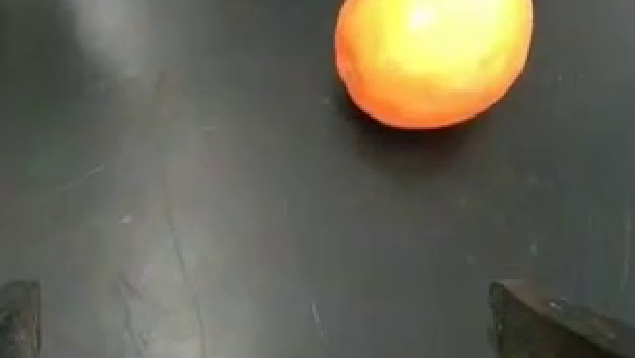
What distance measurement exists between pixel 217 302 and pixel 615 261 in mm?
165

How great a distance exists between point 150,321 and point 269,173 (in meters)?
0.085

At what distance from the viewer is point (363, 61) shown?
0.270 meters

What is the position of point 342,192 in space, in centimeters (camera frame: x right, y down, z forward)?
(1.0, 0.6, 30.8)

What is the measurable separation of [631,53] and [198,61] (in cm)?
20.0

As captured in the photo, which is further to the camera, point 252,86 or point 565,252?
point 252,86

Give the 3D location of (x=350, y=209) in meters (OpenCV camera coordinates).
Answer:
(0.013, 0.013, 0.305)

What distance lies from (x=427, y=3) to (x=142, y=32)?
0.149 m

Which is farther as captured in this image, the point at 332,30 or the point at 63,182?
the point at 332,30

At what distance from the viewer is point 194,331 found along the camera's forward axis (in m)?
0.284

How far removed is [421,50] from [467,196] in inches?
2.95

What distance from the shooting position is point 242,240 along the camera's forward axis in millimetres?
299

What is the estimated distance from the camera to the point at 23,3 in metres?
0.347

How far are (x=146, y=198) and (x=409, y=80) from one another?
0.128 meters

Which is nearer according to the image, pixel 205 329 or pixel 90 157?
pixel 205 329

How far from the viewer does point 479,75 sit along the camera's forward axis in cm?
27.3

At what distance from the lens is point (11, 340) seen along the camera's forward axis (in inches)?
3.42

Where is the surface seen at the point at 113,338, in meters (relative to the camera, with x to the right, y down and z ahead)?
(-0.088, 0.068, 0.282)

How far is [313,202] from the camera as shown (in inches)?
12.04

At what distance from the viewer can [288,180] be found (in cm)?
31.0

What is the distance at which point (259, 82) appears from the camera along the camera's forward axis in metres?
0.329
